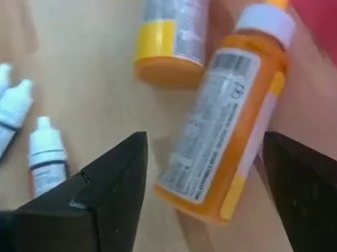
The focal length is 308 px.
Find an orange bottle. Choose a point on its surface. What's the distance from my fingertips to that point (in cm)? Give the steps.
Where the fingertips would meet: at (213, 149), depth ≈ 10.9 cm
Orange bottle: at (226, 125), depth ≈ 11.8 cm
Forward = object depth - fingertip depth = 11.8 - 10.9 = 0.9 cm
Right of the fingertips ≈ 0.6 cm
Down from the fingertips ≈ -0.8 cm
Distance = √(forward² + right² + down²) = √(0.9² + 0.6² + (-0.8)²) = 1.3 cm
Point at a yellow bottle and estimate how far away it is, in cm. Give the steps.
Location: (172, 9)
Edge pixels: (145, 4), (208, 10)
Span in pixels = √((208 - 145)² + (10 - 4)²) = 63 px
Actual span ≈ 3.0 cm
Distance from the camera = focal length × actual span / span in pixels = 308 × 3.0 / 63 = 14.7 cm
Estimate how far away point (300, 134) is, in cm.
14.7
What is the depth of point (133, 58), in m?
0.172
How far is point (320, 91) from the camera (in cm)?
15.1
